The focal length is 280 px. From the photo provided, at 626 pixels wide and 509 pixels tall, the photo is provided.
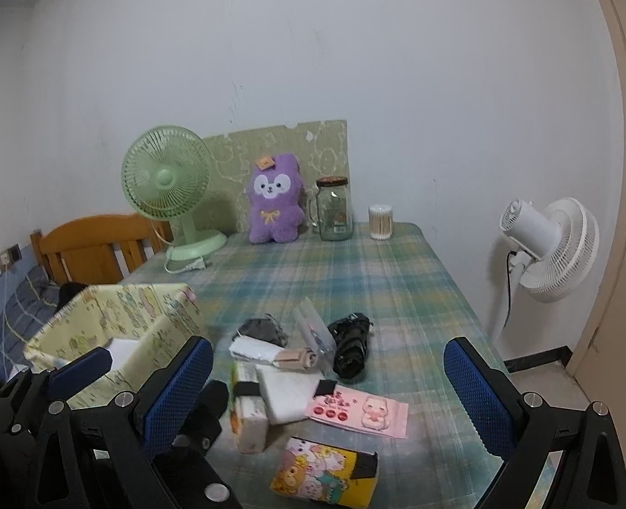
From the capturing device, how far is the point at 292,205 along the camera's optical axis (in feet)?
2.188

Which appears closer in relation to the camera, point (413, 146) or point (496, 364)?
point (496, 364)

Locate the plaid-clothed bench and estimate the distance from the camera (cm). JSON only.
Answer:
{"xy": [389, 273], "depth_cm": 48.0}

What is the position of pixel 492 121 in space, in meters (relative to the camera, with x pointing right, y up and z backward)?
(0.488, 0.371, -0.592)

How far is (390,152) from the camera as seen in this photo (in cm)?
66.9

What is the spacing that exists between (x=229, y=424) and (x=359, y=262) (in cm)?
38.0

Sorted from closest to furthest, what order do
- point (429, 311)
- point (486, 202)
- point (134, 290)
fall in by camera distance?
point (134, 290)
point (429, 311)
point (486, 202)

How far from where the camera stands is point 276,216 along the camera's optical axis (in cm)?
65.1

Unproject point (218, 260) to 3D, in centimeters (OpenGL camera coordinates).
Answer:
(-21.4, -1.4, -61.3)

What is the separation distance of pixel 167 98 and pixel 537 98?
109.4 centimetres

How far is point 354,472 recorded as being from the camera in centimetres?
15.6

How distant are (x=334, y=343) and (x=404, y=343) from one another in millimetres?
97

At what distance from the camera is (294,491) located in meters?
0.147

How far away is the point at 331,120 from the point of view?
653 mm

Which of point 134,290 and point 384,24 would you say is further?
point 384,24

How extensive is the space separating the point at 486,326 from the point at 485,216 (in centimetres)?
41.5

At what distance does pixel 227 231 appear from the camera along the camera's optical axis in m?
0.798

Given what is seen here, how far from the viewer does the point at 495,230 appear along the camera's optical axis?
0.711m
